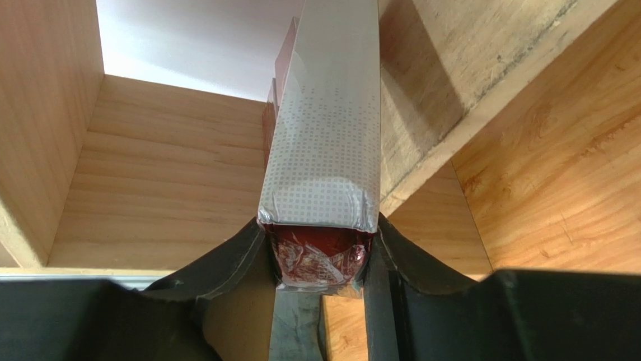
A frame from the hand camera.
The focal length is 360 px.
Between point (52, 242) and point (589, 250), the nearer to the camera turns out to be point (52, 242).
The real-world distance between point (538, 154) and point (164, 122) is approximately thirty-seven centimetres.
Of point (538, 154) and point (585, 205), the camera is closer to point (585, 205).
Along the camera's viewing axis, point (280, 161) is twelve centimetres out.
